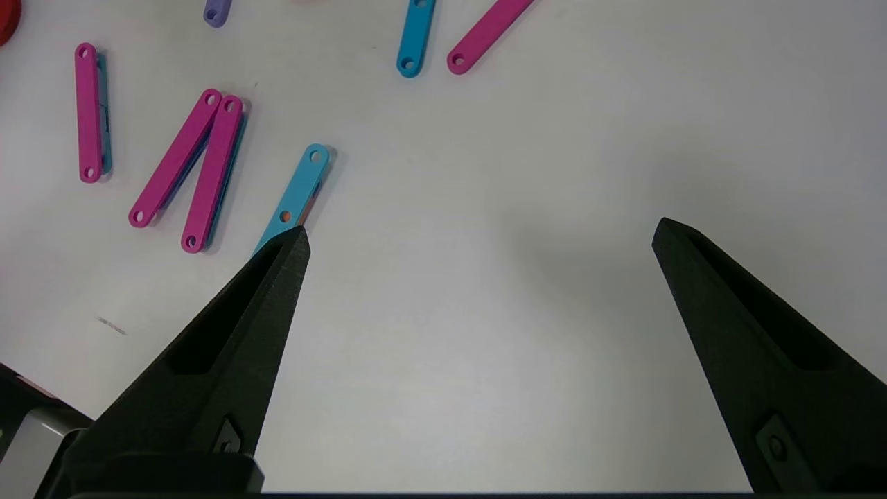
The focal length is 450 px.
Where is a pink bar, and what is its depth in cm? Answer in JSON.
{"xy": [186, 143], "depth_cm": 36.1}
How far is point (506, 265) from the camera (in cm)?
30.5
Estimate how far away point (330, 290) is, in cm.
33.0
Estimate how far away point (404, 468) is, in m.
0.300
